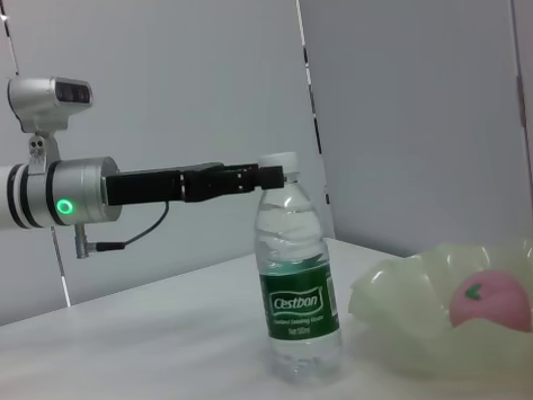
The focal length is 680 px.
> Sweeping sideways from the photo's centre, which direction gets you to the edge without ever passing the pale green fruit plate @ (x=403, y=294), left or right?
left
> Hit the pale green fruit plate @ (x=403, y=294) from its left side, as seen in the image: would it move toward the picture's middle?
no
